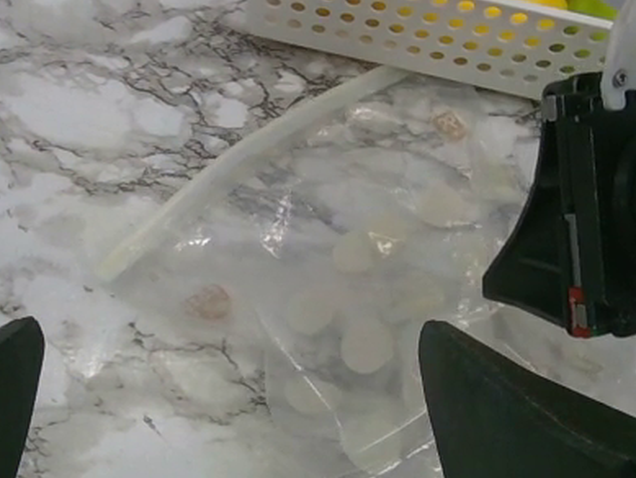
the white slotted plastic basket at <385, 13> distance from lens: 0.374 metres
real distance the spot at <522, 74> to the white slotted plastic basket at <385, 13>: 0.097 metres
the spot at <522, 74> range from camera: 0.407 metres
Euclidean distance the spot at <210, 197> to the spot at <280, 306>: 0.079 metres
